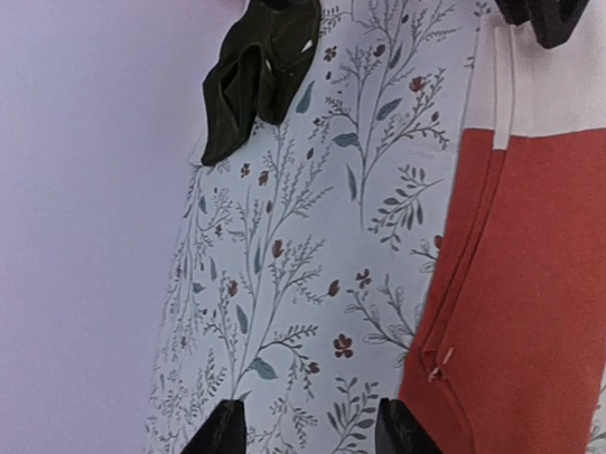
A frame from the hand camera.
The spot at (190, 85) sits 47.0 cm from the camera.
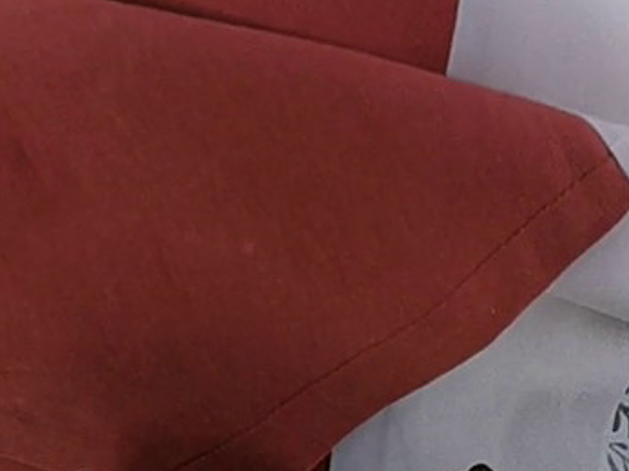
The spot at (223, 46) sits 9.5 cm from the camera.
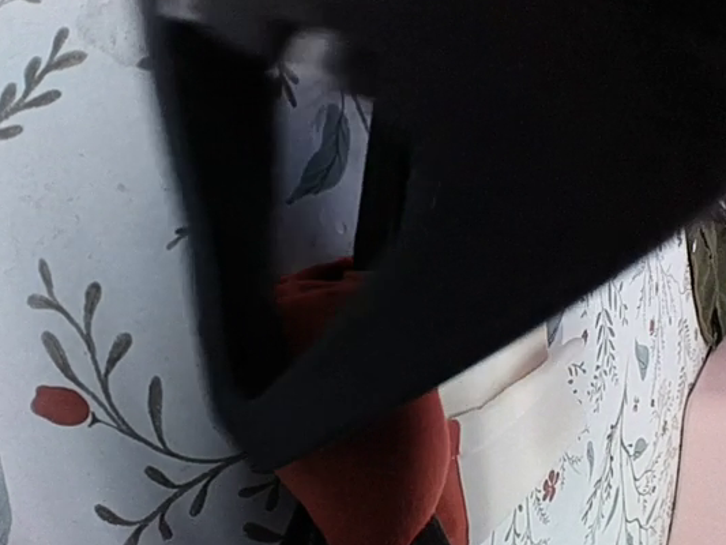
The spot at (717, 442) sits 28.3 cm from the camera.
